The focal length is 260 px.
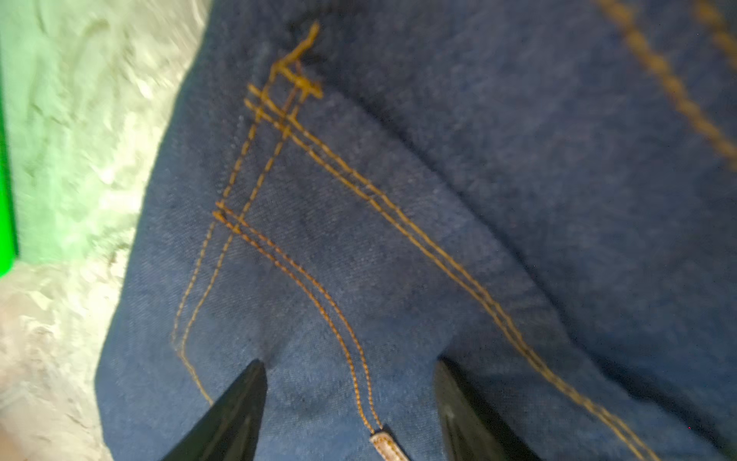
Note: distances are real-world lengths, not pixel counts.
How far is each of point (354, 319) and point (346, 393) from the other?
0.035 metres

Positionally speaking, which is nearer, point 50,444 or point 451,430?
point 451,430

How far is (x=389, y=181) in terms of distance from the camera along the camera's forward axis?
0.078 m

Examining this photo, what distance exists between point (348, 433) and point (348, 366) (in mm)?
36

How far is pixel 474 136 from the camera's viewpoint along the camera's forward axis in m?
0.065

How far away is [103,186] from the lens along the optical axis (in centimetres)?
14.5

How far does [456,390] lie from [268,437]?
10.2 cm

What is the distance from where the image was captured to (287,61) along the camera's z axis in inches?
2.83

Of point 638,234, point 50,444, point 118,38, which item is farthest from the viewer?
point 50,444

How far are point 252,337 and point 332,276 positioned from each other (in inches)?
1.98

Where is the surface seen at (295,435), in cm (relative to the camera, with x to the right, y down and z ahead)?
(-2.6, 9.3, 12.3)

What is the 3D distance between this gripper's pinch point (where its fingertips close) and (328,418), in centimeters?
3.7

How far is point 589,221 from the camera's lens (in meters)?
0.064

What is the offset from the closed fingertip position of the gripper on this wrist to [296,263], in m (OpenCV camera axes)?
(-0.020, -0.037, 0.005)

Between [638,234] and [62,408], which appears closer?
[638,234]

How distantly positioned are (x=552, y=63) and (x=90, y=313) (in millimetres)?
304

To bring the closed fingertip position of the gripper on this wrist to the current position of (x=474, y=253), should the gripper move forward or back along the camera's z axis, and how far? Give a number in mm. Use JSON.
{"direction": "back", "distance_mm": 17}

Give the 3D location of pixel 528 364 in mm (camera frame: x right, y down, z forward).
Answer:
(56, 40, 80)

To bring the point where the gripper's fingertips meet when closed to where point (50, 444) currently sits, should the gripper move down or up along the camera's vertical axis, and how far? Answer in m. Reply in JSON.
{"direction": "down", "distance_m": 0.284}

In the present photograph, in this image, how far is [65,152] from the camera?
148 mm

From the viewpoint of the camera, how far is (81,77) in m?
0.124

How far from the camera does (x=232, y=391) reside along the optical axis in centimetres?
7.6

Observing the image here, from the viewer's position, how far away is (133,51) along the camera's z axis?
10.7cm

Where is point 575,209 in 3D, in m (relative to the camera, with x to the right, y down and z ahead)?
(0.056, -0.004, 0.064)

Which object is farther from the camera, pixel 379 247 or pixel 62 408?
pixel 62 408

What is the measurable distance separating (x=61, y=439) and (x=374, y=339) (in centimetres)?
58.0

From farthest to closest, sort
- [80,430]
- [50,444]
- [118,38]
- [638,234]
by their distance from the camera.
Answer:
1. [50,444]
2. [80,430]
3. [118,38]
4. [638,234]
